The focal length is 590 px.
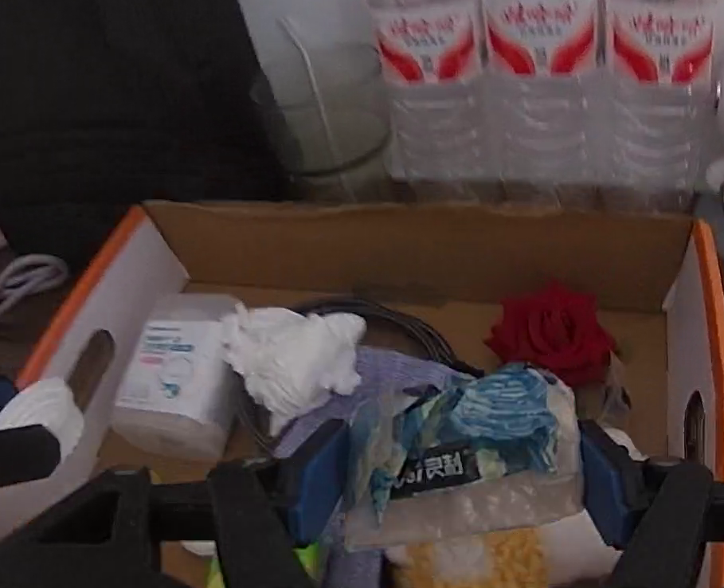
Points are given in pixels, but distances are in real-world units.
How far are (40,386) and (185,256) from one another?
197 millimetres

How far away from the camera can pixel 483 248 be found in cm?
30.0

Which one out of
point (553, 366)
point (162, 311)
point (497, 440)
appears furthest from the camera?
point (162, 311)

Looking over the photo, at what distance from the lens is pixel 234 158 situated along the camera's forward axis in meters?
0.40

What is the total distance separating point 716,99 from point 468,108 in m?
0.14

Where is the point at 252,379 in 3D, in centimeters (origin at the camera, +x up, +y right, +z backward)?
(-4.1, -5.3, -28.1)

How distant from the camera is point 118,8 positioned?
0.27 metres

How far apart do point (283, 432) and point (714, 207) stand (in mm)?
291

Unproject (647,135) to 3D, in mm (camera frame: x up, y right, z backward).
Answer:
(88, 154, -290)

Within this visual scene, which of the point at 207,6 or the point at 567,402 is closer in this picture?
the point at 567,402

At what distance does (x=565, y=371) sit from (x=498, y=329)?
0.04 metres

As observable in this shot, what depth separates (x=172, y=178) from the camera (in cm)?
34.9

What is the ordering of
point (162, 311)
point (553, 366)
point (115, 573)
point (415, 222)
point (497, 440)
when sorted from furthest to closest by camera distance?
point (162, 311) > point (415, 222) > point (553, 366) > point (497, 440) > point (115, 573)

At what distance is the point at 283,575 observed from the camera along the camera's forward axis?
65 millimetres

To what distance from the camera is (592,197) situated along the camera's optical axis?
0.34 meters

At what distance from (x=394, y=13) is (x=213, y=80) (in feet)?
0.45

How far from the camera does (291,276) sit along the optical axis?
36.6cm

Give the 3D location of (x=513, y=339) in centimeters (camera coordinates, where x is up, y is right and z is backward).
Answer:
(-2.2, 7.3, -28.1)

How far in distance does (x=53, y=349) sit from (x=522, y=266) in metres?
0.26

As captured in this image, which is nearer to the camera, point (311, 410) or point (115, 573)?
point (115, 573)

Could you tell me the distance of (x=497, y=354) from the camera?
0.30m

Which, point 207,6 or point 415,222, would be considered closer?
point 415,222

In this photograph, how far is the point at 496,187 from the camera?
0.37 meters
